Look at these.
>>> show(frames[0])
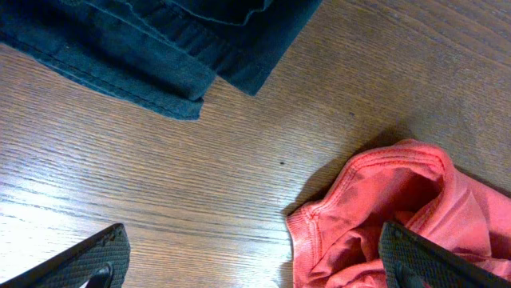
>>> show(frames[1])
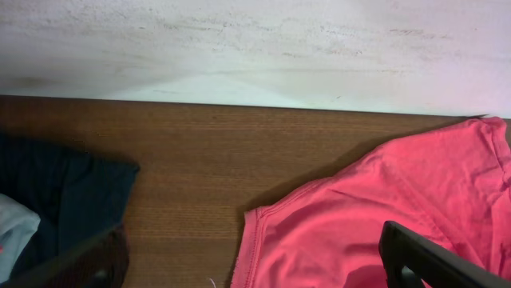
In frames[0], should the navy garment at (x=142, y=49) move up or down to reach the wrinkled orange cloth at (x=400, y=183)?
down
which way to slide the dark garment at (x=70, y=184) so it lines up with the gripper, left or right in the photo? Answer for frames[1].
right
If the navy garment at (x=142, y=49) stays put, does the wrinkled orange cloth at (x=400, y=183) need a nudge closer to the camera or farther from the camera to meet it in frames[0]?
closer
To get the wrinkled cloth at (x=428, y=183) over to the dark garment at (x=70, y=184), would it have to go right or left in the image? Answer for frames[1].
left
